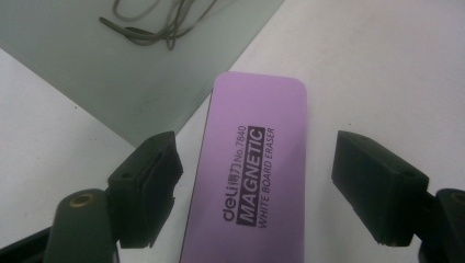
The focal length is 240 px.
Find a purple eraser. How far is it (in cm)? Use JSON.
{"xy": [245, 229], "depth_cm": 10.1}
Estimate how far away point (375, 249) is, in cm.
12.4
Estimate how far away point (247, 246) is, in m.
0.099
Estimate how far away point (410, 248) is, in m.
0.112
